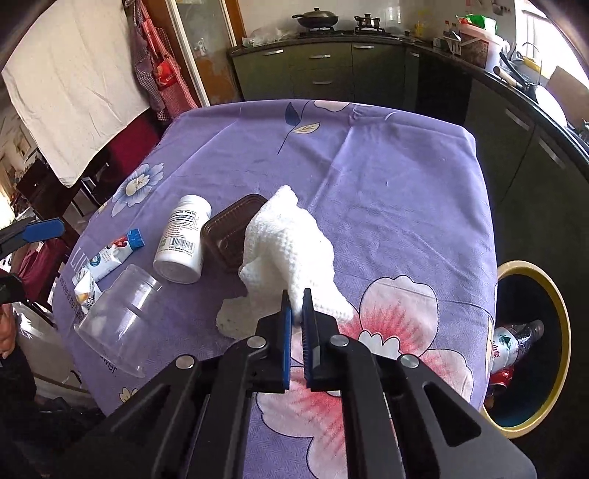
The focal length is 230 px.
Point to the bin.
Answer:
(559, 324)

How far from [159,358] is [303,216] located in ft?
0.59

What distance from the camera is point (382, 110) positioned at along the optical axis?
304 mm

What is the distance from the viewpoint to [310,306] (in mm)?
104

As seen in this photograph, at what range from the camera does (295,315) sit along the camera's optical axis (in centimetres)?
10.9

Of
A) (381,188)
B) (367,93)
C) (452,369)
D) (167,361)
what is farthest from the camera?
(367,93)

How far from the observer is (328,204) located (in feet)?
0.76

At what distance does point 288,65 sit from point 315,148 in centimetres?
152.4

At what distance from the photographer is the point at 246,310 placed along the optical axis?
0.17 metres

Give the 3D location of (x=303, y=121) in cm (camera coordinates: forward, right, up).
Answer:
(35.5, 2.1, 21.3)

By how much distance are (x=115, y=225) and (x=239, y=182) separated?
233mm

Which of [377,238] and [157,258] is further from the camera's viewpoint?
[377,238]

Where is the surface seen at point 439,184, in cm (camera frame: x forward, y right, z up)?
(22.4, 17.7, 7.1)

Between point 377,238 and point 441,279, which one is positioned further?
point 377,238

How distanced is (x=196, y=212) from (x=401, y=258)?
197mm

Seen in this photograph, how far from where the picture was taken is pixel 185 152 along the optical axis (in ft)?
1.22

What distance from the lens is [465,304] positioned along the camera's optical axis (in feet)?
0.48

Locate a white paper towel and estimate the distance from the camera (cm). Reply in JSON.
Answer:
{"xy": [290, 243], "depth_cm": 13.1}

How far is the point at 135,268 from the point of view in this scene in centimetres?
17.1

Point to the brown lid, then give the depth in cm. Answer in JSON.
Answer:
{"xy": [228, 235], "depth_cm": 19.9}
